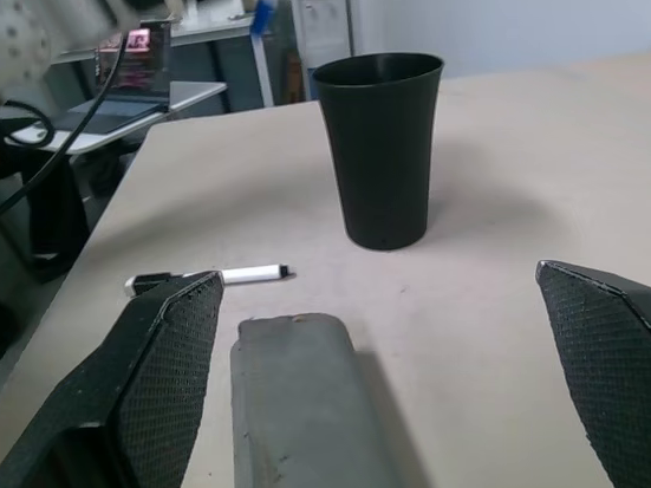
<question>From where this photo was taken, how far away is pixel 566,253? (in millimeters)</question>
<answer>296mm</answer>
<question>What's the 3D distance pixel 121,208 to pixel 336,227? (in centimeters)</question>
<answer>22.7cm</answer>
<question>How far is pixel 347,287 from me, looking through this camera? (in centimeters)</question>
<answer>30.0cm</answer>
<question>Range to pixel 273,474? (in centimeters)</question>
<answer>16.6cm</answer>
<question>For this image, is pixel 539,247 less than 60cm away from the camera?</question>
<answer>Yes</answer>
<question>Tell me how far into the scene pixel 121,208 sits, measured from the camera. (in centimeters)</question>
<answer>45.8cm</answer>
